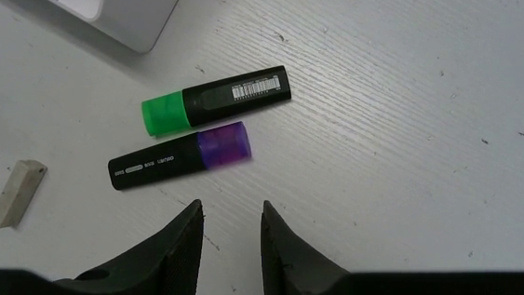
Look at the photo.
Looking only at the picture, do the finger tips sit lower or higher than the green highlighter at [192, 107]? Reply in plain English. The finger tips are lower in the picture.
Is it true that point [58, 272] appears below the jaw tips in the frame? Yep.
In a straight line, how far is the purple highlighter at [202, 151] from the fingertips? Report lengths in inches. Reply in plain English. 4.2 inches away.
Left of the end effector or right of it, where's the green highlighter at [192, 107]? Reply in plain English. Pretty sure it's left.
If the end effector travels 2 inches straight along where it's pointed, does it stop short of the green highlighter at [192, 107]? Yep
